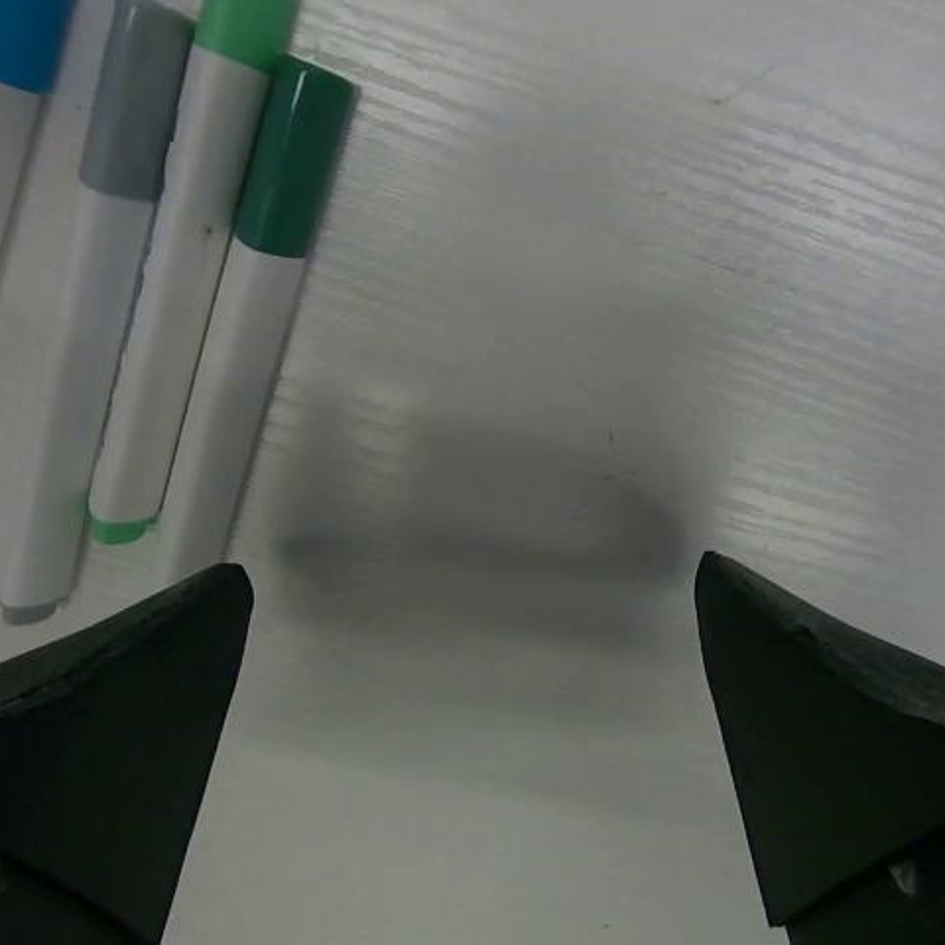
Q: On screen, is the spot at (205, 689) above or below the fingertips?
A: below
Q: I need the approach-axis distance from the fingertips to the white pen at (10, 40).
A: 53 mm
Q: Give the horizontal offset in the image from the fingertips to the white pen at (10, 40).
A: 73 mm left
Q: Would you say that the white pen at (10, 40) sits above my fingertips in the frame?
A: yes
